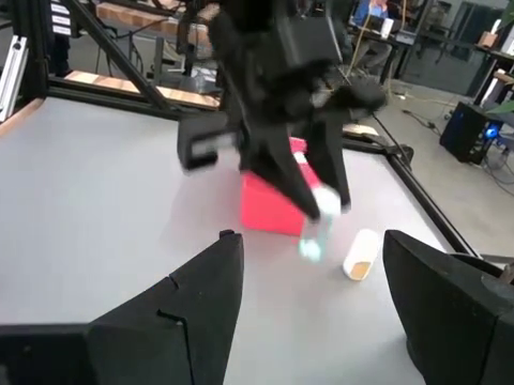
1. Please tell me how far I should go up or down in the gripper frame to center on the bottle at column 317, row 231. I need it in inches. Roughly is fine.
It's 3in down in the gripper's frame.
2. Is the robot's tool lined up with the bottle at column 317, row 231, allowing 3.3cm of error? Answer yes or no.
No
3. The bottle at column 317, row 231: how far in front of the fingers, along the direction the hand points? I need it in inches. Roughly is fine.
7in or so.
